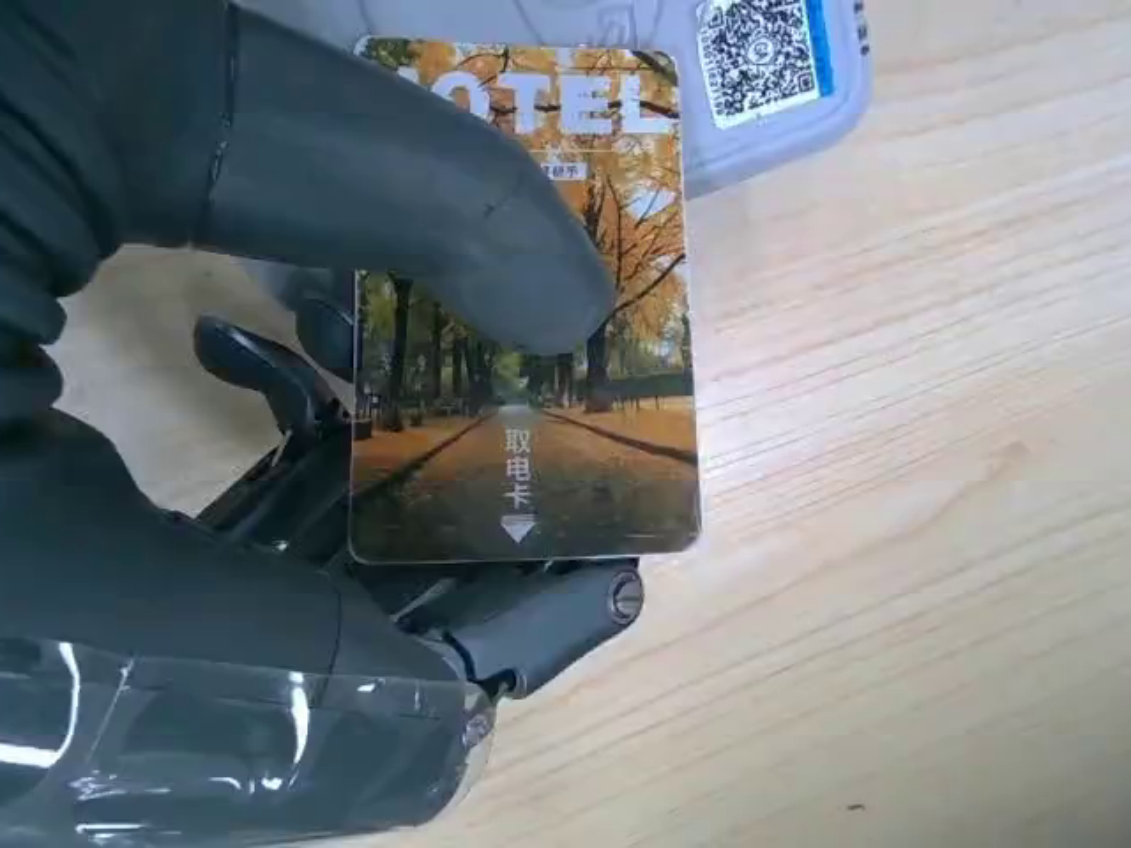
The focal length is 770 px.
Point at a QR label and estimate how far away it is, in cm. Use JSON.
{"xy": [757, 45], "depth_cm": 13.9}
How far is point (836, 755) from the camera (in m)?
0.26
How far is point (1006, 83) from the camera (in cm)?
18.5
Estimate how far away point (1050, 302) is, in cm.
21.2
